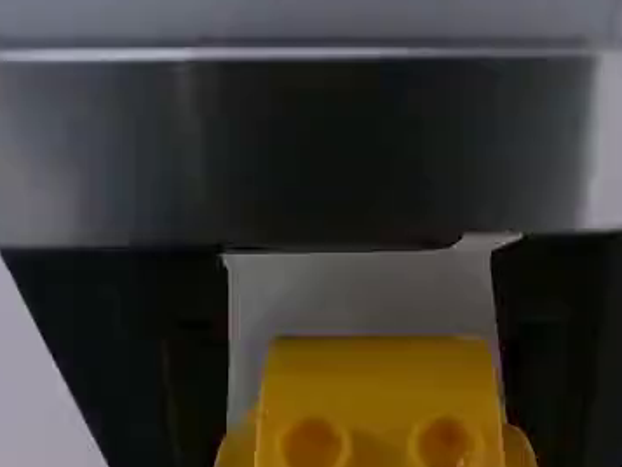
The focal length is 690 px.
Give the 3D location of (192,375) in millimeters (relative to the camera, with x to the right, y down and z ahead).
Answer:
(-18, 22, 108)

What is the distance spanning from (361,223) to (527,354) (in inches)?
3.52

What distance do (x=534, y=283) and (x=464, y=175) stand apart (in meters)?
0.082

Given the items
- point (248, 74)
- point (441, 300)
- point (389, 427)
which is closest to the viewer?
point (248, 74)

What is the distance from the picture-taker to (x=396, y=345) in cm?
10.0

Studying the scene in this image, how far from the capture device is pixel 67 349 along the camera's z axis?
96 millimetres

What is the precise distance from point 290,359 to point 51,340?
0.106ft

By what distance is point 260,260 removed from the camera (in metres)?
0.187

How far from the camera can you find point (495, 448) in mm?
84

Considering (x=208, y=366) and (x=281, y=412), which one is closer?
(x=281, y=412)

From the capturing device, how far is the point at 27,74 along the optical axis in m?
0.052

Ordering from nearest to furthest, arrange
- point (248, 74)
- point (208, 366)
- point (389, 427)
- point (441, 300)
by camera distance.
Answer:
1. point (248, 74)
2. point (389, 427)
3. point (208, 366)
4. point (441, 300)

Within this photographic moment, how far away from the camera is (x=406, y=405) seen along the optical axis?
0.295 ft

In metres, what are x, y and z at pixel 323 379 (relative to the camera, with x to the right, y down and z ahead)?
(0.002, 0.020, 0.094)

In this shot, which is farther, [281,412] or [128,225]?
[281,412]

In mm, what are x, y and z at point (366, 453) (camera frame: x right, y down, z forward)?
(7, 28, 86)

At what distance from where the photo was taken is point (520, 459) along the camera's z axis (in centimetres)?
10.3

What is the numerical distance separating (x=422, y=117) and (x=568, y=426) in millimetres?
71

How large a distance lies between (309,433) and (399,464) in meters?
0.013

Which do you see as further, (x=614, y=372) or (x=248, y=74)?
(x=614, y=372)

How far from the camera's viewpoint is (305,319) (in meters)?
0.174

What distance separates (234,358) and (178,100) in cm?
12.4

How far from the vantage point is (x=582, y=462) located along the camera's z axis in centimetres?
9.9
